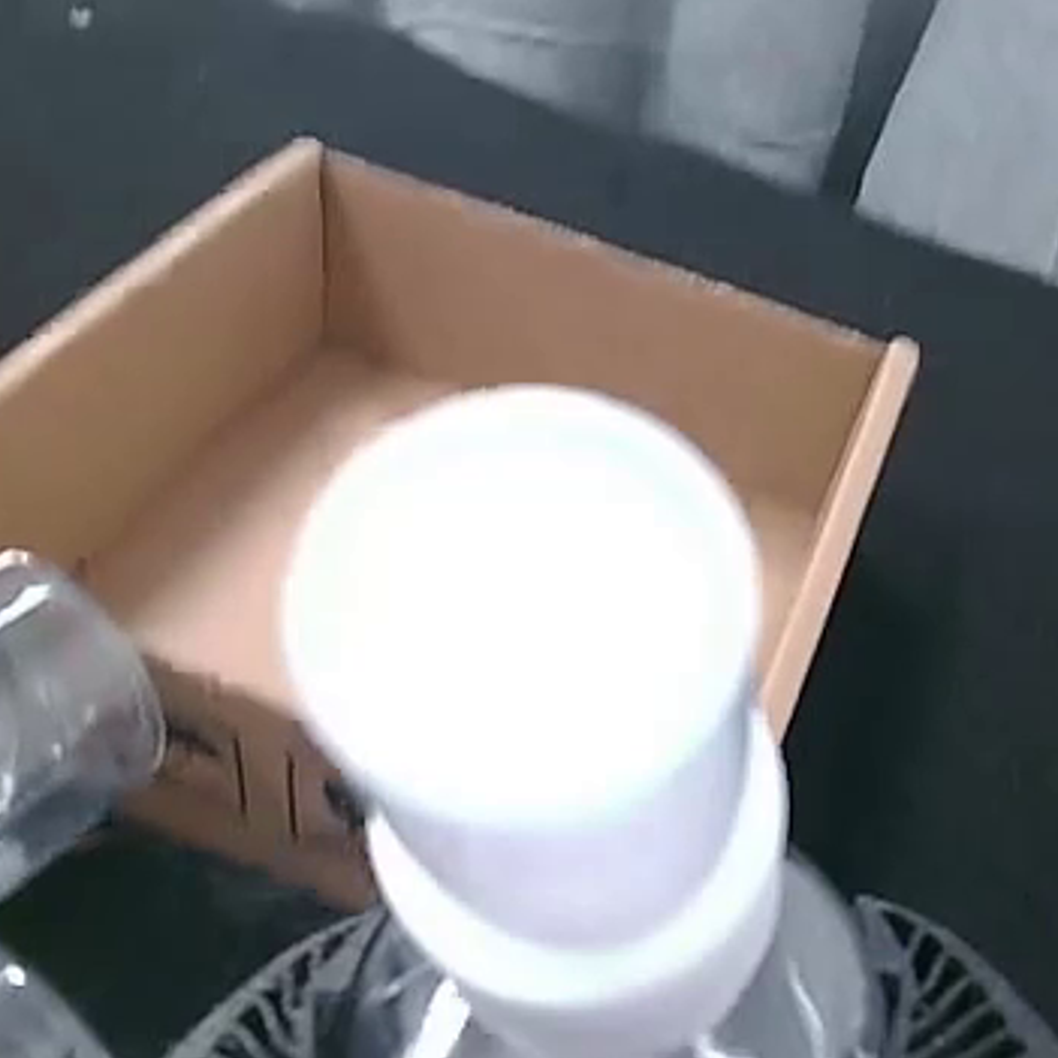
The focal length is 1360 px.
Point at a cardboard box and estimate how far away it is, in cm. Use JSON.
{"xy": [149, 447], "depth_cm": 30.8}
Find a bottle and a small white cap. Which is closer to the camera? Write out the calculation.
Bottle: at (616, 1005), depth: about 9.4 cm
Small white cap: at (522, 616), depth: about 7.3 cm
Depths: 7.3 < 9.4
Closer to the camera: small white cap
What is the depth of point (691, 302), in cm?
34.0
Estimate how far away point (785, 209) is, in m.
0.468
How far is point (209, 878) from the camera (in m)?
0.253
